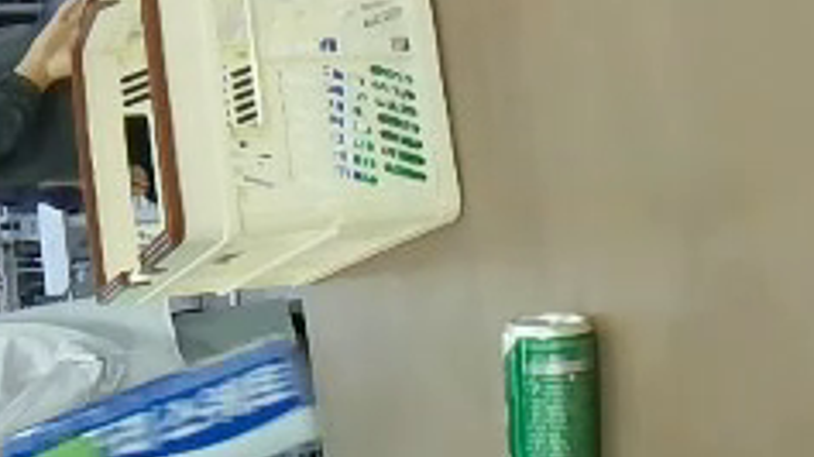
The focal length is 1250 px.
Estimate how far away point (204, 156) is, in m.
0.769
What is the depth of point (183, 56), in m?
0.765
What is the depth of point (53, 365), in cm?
192.0
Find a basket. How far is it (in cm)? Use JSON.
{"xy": [259, 60], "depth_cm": 79.1}
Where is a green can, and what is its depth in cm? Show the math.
Pixel: (551, 352)
Edges: (509, 437), (595, 434)
Span in the image = sqrt((595 - 509)^2 + (437 - 434)^2) = 86 px
Physical span ≈ 4.7 cm
Distance from the camera = focal length * physical span / span in the image = 1250 * 4.7 / 86 = 68.3 cm
